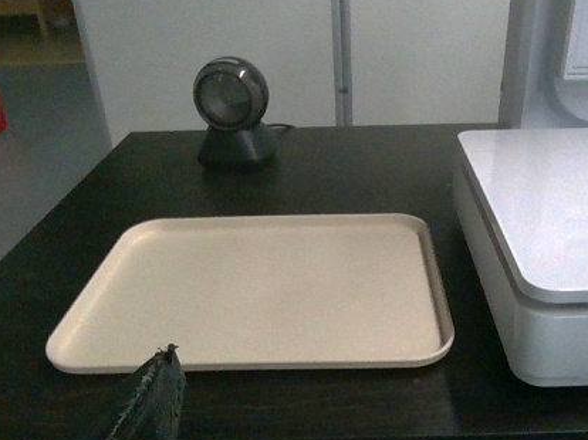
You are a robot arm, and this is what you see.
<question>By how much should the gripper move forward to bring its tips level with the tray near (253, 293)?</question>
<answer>About 0.325 m, forward only.</answer>
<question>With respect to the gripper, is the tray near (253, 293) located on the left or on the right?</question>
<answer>From what I can see, left.</answer>
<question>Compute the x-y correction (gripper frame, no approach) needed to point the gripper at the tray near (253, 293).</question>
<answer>It's 0.102 m to the left and 0.215 m down in the gripper's frame.</answer>
